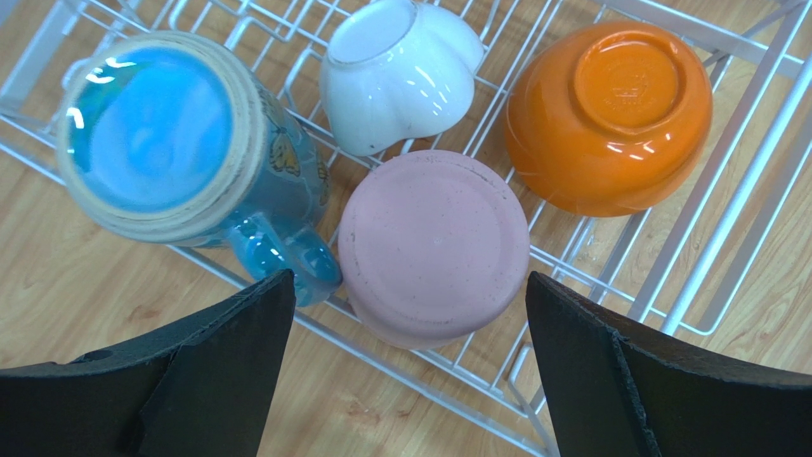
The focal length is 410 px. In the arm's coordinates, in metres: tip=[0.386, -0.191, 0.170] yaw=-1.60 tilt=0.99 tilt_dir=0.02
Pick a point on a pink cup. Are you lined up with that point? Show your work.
Pink cup: at (434, 243)
Where the gripper would land if lowered vertically: (409, 284)
Gap right in the image ≈ 0.010 m
Gap up in the image ≈ 0.013 m
Image right, in the arm's axes = (cos(yaw), sin(yaw)) = (cos(-1.60), sin(-1.60)) = (-0.029, -1.000)
Image up, in the arm's axes = (-sin(yaw), cos(yaw)) = (1.000, -0.029)
Move = gap right × image right + gap up × image up = 0.010 × (-0.029, -1.000) + 0.013 × (1.000, -0.029) = (0.013, -0.010) m
New position = tip + move = (0.386, -0.191) + (0.013, -0.010) = (0.399, -0.201) m
Length of the move = √(0.013² + (-0.010)²) = 0.016 m
Lined up (within 0.02 m)? 0.016 < 0.02, so yes
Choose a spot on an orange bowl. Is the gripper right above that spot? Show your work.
Orange bowl: at (610, 114)
Where the gripper would land if lowered vertically: (409, 284)
Gap right in the image ≈ 0.096 m
Gap up in the image ≈ 0.085 m
Image right, in the arm's axes = (cos(yaw), sin(yaw)) = (cos(-1.60), sin(-1.60)) = (-0.029, -1.000)
Image up, in the arm's axes = (-sin(yaw), cos(yaw)) = (1.000, -0.029)
Move = gap right × image right + gap up × image up = 0.096 × (-0.029, -1.000) + 0.085 × (1.000, -0.029) = (0.082, -0.098) m
New position = tip + move = (0.386, -0.191) + (0.082, -0.098) = (0.468, -0.289) m
Length of the move = √(0.082² + (-0.098)²) = 0.128 m
Lined up (within 0.02 m)? 0.128 ≥ 0.02, so no
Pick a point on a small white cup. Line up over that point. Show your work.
Small white cup: at (396, 72)
Where the gripper would land if lowered vertically: (409, 284)
Gap right in the image ≈ -0.011 m
Gap up in the image ≈ 0.102 m
Image right, in the arm's axes = (cos(yaw), sin(yaw)) = (cos(-1.60), sin(-1.60)) = (-0.029, -1.000)
Image up, in the arm's axes = (-sin(yaw), cos(yaw)) = (1.000, -0.029)
Move = gap right × image right + gap up × image up = -0.011 × (-0.029, -1.000) + 0.102 × (1.000, -0.029) = (0.102, 0.008) m
New position = tip + move = (0.386, -0.191) + (0.102, 0.008) = (0.488, -0.183) m
Length of the move = √(0.102² + 0.008²) = 0.102 m
Lined up before moving (within 0.02 m)? 0.102 ≥ 0.02, so no
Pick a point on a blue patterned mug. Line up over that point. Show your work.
Blue patterned mug: at (157, 133)
Where the gripper would land if lowered vertically: (409, 284)
Gap right in the image ≈ -0.097 m
Gap up in the image ≈ 0.056 m
Image right, in the arm's axes = (cos(yaw), sin(yaw)) = (cos(-1.60), sin(-1.60)) = (-0.029, -1.000)
Image up, in the arm's axes = (-sin(yaw), cos(yaw)) = (1.000, -0.029)
Move = gap right × image right + gap up × image up = -0.097 × (-0.029, -1.000) + 0.056 × (1.000, -0.029) = (0.059, 0.095) m
New position = tip + move = (0.386, -0.191) + (0.059, 0.095) = (0.445, -0.096) m
Length of the move = √(0.059² + 0.095²) = 0.112 m
Lined up before moving (within 0.02 m)? 0.112 ≥ 0.02, so no
